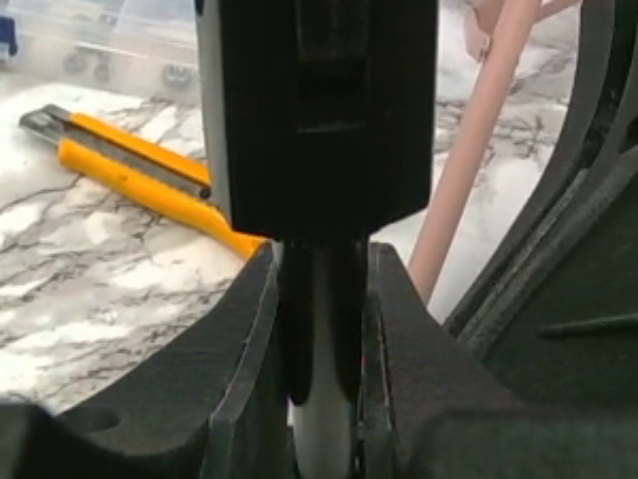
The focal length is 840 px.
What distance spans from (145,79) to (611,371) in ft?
1.011

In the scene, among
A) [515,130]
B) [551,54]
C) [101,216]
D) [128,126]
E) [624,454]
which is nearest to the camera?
[624,454]

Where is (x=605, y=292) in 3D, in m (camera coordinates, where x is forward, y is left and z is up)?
(0.176, -0.061, -0.011)

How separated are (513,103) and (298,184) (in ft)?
1.391

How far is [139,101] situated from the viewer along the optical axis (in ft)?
1.409

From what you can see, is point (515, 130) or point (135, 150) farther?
point (515, 130)

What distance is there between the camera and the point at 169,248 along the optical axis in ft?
1.258

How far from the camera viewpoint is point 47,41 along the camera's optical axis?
40.4 cm

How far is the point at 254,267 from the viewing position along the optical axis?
0.434ft

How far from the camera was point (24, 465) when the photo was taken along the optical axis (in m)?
0.040

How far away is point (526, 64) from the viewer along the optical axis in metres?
0.507

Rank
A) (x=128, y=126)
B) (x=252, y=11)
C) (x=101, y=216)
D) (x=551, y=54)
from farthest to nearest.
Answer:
(x=551, y=54), (x=128, y=126), (x=101, y=216), (x=252, y=11)

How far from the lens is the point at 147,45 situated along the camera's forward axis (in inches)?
15.83

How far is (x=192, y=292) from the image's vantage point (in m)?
0.373

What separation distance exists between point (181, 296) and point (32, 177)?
3.62 inches

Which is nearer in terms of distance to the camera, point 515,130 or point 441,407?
point 441,407

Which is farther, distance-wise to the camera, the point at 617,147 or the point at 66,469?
the point at 617,147

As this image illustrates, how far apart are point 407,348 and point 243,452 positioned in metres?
0.024

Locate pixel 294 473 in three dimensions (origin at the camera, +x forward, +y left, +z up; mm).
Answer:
(123, 3, -33)

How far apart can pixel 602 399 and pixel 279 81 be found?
0.421ft

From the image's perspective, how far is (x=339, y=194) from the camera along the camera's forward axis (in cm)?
8.4

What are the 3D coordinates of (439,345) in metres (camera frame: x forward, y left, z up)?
(0.098, -0.014, -0.012)
